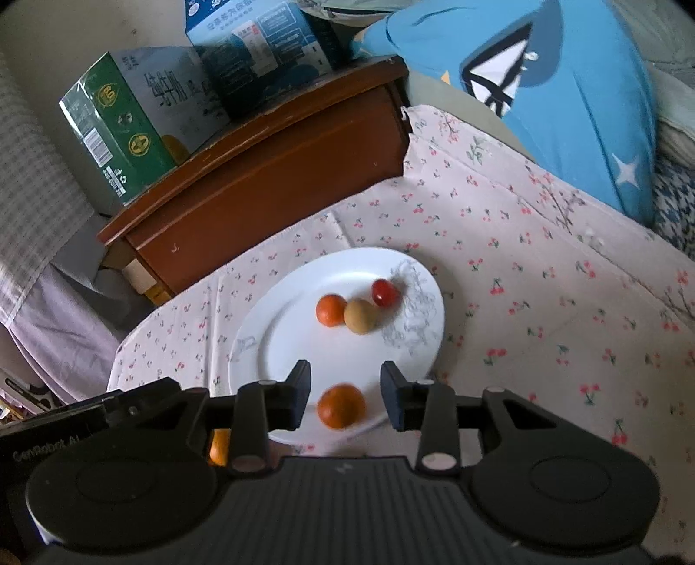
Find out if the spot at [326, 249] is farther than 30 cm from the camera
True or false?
true
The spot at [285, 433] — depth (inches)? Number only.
8.8
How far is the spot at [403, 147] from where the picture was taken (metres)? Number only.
0.411
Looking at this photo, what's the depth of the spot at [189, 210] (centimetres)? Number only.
40.1
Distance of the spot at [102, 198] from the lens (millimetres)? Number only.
673
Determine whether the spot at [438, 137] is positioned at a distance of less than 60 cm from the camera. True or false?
true
